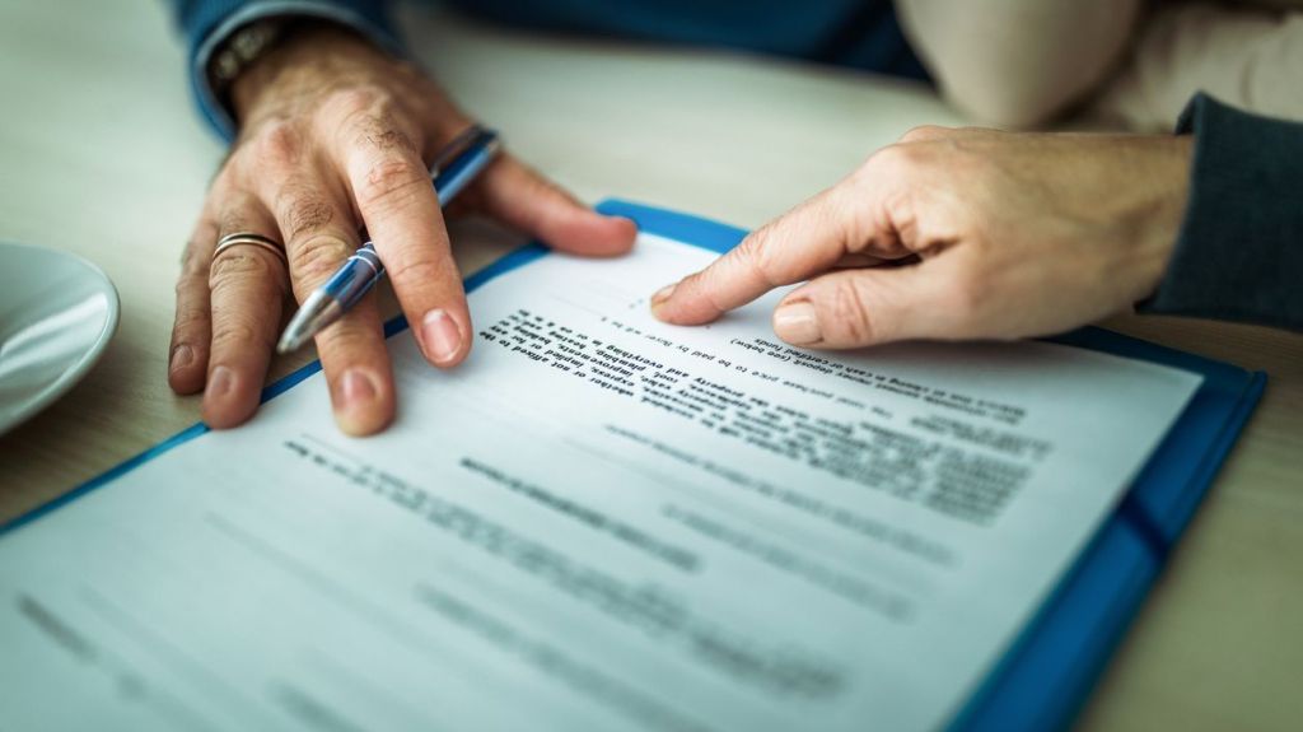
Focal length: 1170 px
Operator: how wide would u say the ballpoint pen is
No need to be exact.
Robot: Around 1 cm
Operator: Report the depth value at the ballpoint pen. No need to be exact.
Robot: Around 45 cm
